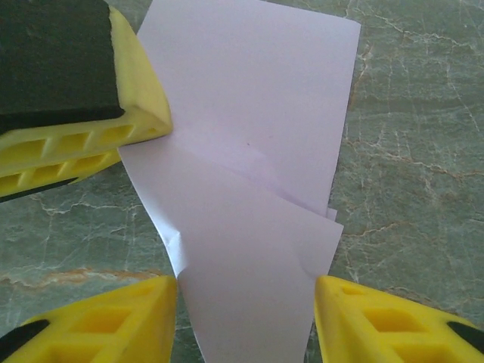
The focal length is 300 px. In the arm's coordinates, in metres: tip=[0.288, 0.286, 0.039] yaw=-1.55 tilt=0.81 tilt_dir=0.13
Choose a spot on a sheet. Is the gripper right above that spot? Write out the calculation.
Sheet: at (246, 290)
Going straight down, the gripper lands at: (252, 289)
Gap right in the picture ≈ -0.003 m
Gap up in the picture ≈ -0.001 m
Picture right, in the arm's axes = (cos(yaw), sin(yaw)) = (cos(-1.55), sin(-1.55)) = (0.021, -1.000)
Picture up, in the arm's axes = (-sin(yaw), cos(yaw)) = (1.000, 0.021)
Move = gap right · picture right + gap up · picture up = -0.003 · (0.021, -1.000) + (-0.001) · (1.000, 0.021) = (-0.001, 0.003) m
Target = tip + move = (0.288, 0.286) + (-0.001, 0.003) = (0.287, 0.289) m
Length of the move = √((-0.001)² + 0.003²) = 0.003 m
Lined up (within 0.02 m)? 0.003 < 0.02, so yes
